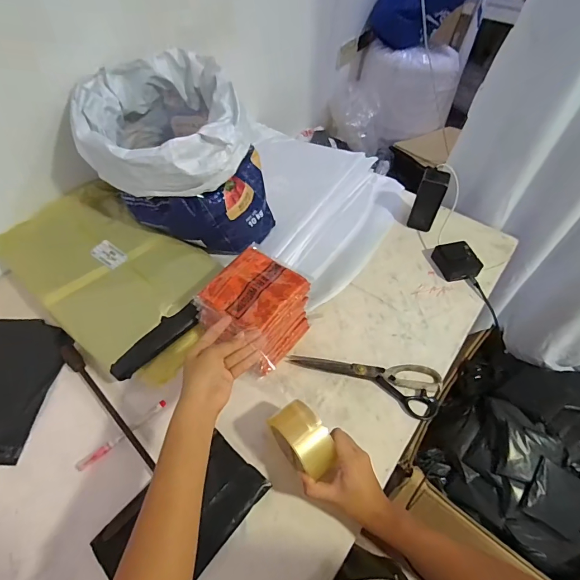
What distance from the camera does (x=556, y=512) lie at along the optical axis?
0.799 m

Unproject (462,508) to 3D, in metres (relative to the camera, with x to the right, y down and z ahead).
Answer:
(0.412, 0.522, 0.866)

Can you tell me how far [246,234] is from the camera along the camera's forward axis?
73.0cm

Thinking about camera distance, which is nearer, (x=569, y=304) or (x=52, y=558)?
(x=52, y=558)

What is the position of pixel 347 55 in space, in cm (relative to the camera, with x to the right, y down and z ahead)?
(22.3, -91.6, 141.2)

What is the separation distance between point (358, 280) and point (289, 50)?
2.831 feet

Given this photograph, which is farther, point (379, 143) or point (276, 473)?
point (379, 143)

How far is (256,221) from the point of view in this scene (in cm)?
73.5

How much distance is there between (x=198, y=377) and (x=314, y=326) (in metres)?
0.292

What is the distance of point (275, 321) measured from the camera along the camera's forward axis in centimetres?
53.8

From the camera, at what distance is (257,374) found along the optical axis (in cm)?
60.6

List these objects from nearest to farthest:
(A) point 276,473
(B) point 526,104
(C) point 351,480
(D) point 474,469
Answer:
(C) point 351,480 → (A) point 276,473 → (B) point 526,104 → (D) point 474,469

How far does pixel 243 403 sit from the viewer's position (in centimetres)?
57.7

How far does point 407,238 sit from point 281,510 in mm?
606

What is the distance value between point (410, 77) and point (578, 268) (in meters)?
0.898

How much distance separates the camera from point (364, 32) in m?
1.351

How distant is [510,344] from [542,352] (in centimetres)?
9.3

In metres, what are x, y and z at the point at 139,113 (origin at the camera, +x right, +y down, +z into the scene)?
(-0.307, -0.359, 0.738)

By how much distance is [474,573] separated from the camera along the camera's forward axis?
35.9 centimetres

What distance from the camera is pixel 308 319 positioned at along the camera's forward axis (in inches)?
26.58

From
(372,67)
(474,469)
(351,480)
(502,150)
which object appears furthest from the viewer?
(372,67)

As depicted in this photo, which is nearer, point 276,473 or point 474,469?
point 276,473

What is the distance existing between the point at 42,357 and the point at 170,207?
0.354 meters
